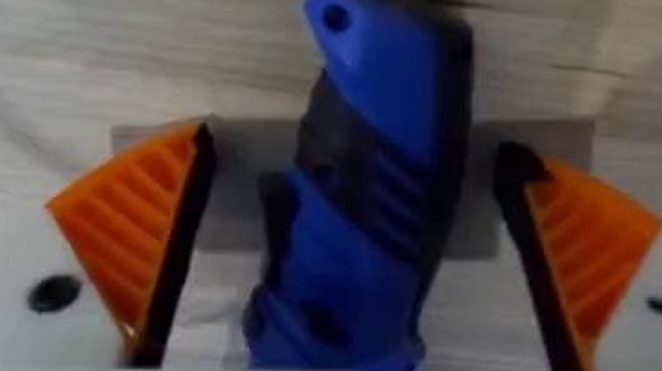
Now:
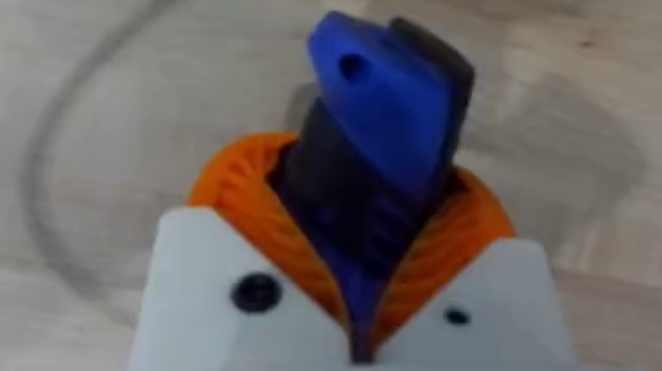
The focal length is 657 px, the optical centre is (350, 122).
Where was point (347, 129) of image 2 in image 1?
moved
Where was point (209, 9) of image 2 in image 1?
out of view
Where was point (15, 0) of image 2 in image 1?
out of view
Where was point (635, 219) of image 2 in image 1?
out of view
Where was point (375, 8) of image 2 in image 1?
out of view
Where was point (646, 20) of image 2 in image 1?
out of view
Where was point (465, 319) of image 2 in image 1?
on the gripper
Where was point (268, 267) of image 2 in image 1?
on the gripper
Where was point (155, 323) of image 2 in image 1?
on the gripper
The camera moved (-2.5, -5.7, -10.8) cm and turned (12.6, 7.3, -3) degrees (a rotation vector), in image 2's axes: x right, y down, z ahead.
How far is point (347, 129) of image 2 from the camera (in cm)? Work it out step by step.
Match in image 1: it moved, so can't triangulate
Estimated depth ≈ 17.1 cm
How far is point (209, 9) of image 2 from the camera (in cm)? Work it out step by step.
Match in image 1: out of view, so can't triangulate
Estimated depth ≈ 26.8 cm
